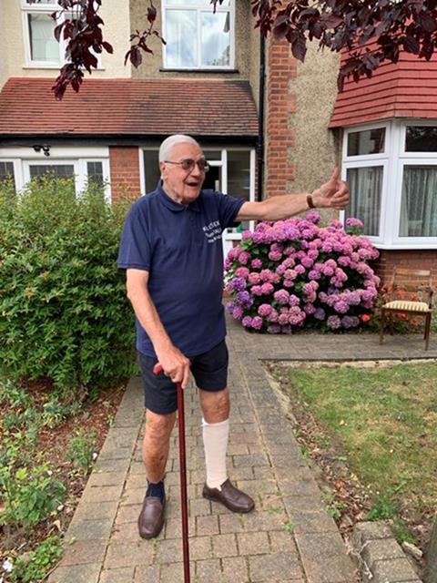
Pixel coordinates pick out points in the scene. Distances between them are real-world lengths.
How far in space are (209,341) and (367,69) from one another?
152cm

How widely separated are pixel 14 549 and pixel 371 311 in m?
5.22

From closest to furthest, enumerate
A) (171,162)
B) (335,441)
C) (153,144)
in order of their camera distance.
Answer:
(171,162)
(335,441)
(153,144)

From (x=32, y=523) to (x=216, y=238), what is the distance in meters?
1.77

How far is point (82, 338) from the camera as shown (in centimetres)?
370

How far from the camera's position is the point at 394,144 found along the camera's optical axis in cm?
647

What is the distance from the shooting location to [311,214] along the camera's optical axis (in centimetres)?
680

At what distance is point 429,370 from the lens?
479cm

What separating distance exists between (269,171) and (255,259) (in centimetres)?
190

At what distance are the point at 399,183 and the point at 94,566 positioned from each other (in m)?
6.22

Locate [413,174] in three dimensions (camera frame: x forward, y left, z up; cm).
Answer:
(675, -288, 173)

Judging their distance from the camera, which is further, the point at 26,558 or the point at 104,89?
the point at 104,89

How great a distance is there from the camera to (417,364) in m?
5.00

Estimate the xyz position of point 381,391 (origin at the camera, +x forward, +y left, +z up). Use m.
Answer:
(4.24, -1.51, -0.92)

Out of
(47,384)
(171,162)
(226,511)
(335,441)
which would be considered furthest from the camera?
(47,384)

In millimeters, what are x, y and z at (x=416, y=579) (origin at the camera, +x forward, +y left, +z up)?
(1883, -815, -1186)

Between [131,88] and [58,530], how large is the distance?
8474 mm

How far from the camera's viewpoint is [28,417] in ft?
11.9

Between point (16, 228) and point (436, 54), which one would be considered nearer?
point (16, 228)

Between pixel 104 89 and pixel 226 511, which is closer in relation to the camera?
pixel 226 511

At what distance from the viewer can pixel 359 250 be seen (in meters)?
6.29

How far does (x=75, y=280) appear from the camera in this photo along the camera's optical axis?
11.6 feet

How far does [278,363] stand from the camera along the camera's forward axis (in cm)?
500
